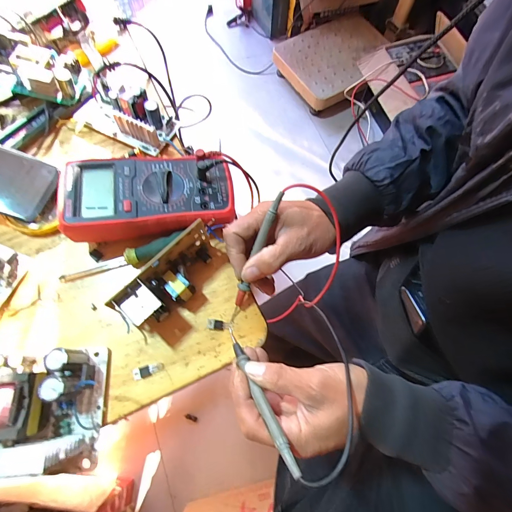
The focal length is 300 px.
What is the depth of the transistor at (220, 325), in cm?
32.5
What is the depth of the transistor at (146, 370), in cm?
30.7
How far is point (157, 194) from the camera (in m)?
0.32
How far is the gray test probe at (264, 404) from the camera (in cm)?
27.0
